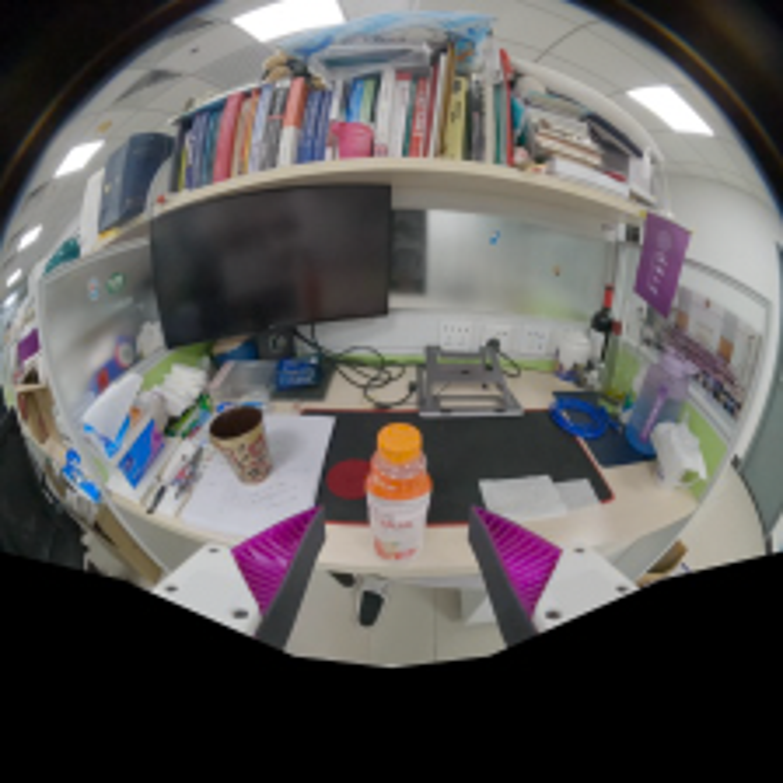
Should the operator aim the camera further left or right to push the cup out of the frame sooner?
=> right
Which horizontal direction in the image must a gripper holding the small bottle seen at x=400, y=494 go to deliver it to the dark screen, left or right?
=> left
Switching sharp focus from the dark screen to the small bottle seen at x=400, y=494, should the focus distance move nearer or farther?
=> nearer
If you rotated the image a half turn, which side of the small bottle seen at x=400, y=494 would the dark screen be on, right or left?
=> right
